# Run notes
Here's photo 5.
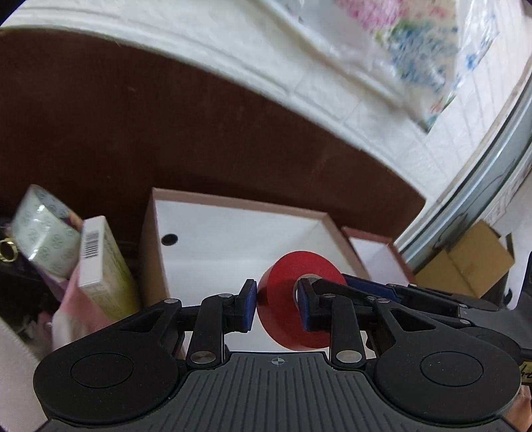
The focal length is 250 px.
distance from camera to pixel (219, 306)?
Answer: roughly 93 millimetres
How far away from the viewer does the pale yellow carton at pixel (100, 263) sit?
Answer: roughly 148 millimetres
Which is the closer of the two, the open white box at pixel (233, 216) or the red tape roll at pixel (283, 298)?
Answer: the red tape roll
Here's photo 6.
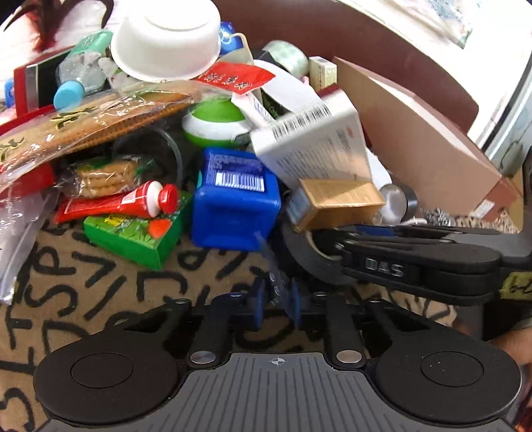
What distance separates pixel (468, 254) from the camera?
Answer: roughly 90 millimetres
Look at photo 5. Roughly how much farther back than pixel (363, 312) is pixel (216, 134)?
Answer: roughly 144 millimetres
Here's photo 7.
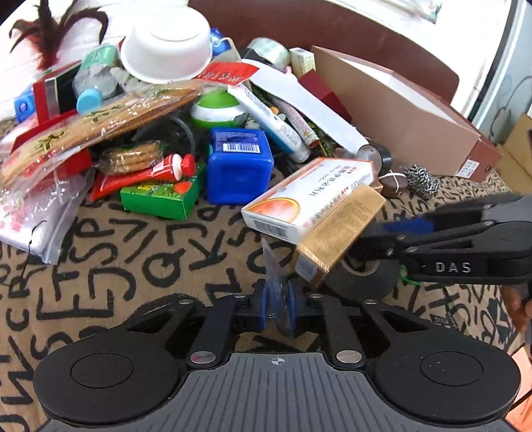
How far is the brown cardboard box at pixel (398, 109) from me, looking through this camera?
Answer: roughly 288 millimetres
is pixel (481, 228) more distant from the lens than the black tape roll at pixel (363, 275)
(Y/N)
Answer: N
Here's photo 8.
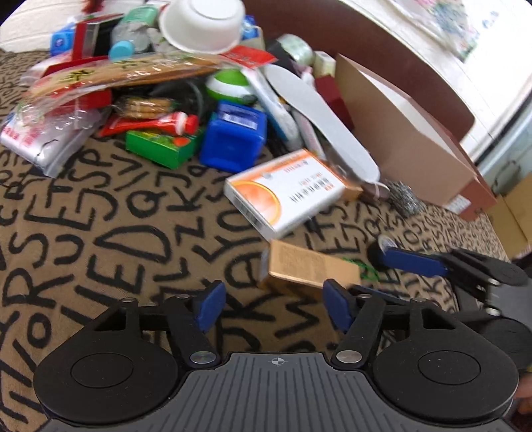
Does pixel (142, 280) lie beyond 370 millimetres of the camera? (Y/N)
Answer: N
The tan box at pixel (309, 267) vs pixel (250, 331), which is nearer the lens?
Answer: pixel (250, 331)
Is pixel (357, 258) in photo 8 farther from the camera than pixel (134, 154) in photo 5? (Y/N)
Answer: Y
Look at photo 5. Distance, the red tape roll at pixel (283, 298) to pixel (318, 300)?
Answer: roughly 41 millimetres
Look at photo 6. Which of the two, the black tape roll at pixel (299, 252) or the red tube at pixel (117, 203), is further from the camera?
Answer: the black tape roll
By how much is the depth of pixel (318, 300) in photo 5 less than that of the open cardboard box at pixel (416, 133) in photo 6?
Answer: 150 millimetres
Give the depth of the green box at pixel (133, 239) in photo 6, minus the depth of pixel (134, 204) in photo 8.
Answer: -48 millimetres
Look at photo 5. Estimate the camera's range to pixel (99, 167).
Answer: roughly 200 millimetres
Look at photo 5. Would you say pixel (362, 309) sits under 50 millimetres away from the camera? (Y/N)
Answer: N
